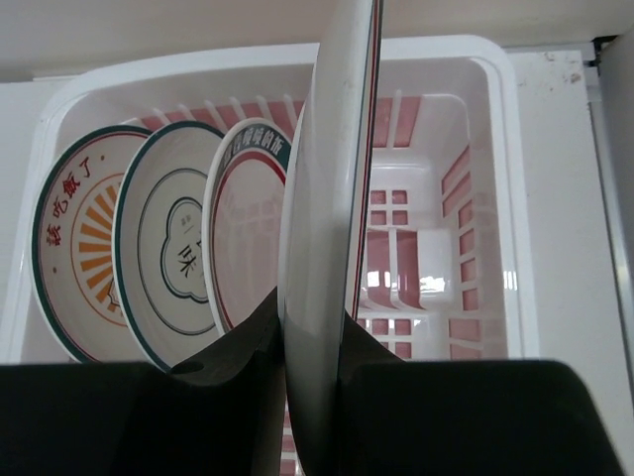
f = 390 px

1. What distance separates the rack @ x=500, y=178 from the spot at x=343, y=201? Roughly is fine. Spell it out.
one hundred seventy-eight millimetres
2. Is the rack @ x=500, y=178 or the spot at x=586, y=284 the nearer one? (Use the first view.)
the rack @ x=500, y=178
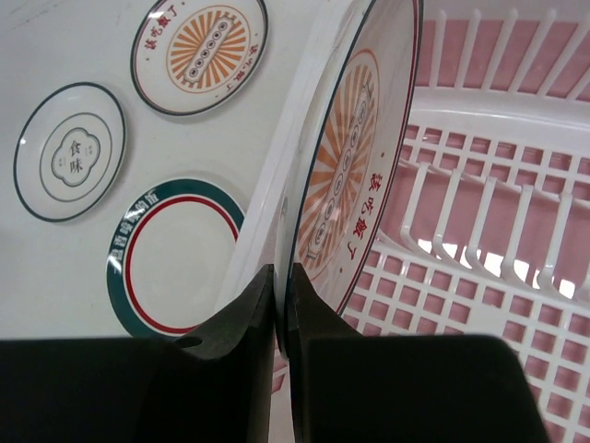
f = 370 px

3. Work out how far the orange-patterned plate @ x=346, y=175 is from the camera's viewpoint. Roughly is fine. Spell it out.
one hundred eighty-one millimetres
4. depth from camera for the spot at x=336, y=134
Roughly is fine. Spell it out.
one hundred fifty-six millimetres
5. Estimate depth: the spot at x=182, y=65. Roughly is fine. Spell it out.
four hundred twenty-six millimetres
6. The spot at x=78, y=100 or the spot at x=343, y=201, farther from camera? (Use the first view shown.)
the spot at x=78, y=100
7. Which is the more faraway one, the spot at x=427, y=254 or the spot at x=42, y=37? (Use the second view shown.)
the spot at x=42, y=37
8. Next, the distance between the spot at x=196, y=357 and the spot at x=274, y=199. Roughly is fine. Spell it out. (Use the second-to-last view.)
two hundred seven millimetres
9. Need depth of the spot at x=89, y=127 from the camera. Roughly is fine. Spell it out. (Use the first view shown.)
two hundred seventy-eight millimetres
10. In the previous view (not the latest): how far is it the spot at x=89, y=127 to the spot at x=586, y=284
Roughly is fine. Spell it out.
four hundred thirty-four millimetres
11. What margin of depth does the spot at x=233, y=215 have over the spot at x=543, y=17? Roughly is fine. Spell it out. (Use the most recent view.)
one hundred fifty-seven millimetres
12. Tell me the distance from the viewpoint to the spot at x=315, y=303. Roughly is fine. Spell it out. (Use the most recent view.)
one hundred millimetres
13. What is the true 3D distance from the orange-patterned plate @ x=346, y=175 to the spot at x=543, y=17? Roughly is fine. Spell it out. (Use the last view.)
one hundred fifty-seven millimetres
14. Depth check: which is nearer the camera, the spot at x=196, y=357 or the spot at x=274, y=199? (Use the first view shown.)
the spot at x=196, y=357
